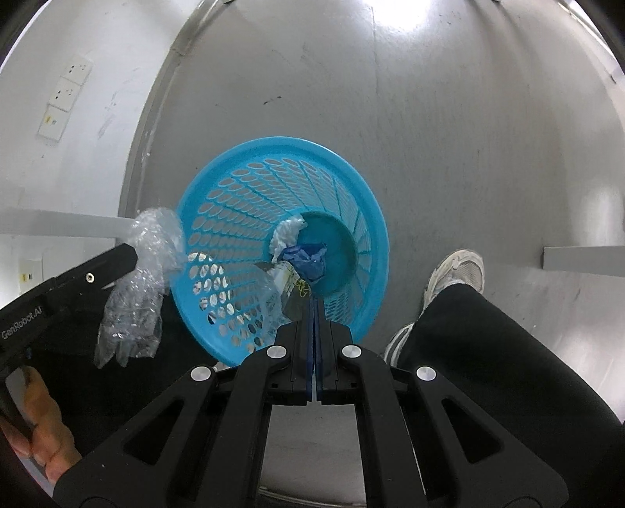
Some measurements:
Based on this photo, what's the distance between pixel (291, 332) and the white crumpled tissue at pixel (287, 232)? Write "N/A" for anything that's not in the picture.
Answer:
39.4 centimeters
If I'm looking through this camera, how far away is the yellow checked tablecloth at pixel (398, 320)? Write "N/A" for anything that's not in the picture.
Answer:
N/A
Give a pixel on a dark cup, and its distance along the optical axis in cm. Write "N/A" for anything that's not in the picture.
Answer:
N/A
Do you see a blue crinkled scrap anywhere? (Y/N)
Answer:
Y
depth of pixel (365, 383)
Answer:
6.1 centimeters
